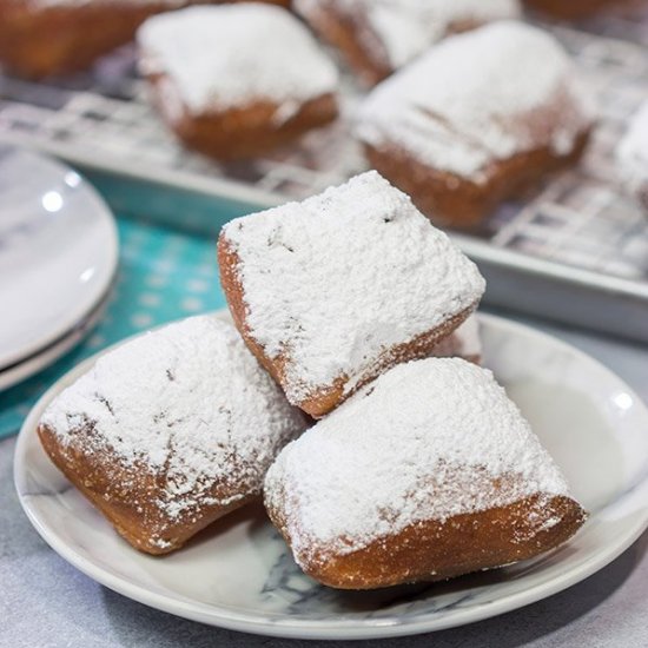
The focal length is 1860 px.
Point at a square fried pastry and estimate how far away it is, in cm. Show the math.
Location: (420, 483)
Endpoints: (266, 500), (556, 467)
Size in pixels = √((556 - 266)² + (500 - 467)²) = 292 px
Physical size ≈ 7.0 cm
Distance = focal length × physical size / size in pixels = 1860 × 7.0 / 292 = 44.6 cm
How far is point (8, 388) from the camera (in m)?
0.565
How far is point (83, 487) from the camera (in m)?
0.478
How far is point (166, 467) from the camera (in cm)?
46.8
